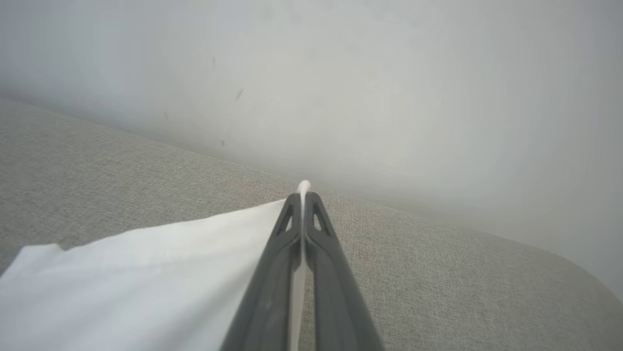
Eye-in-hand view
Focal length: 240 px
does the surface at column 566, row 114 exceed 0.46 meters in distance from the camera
No
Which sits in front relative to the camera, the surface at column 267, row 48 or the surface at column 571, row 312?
The surface at column 571, row 312
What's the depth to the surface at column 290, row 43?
0.257 meters
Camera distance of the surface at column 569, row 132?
0.252 meters
